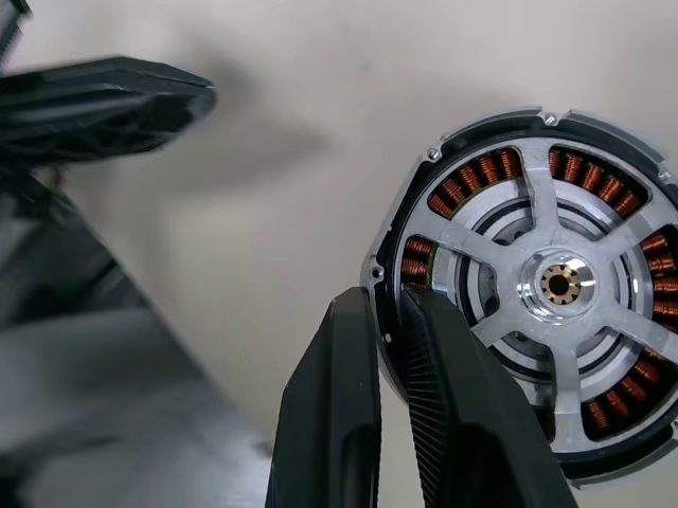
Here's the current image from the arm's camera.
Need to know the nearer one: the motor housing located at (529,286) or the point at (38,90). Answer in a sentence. Comparing the motor housing located at (529,286) and the point at (38,90), the smaller distance from the camera belongs to the motor housing located at (529,286).
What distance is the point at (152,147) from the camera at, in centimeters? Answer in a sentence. The distance between the lens and the point at (152,147) is 14.5 centimeters.
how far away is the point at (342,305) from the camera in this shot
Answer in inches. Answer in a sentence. The camera sees the point at (342,305) at a depth of 3.2 inches.
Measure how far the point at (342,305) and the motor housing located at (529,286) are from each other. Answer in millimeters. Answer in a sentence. The estimated distance from the motor housing located at (529,286) to the point at (342,305) is 41 millimeters.
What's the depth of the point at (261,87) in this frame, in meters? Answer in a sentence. In camera coordinates, the point at (261,87) has a depth of 0.201 meters.
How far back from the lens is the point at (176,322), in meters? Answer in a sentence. The point at (176,322) lies at roughly 0.176 meters from the camera.
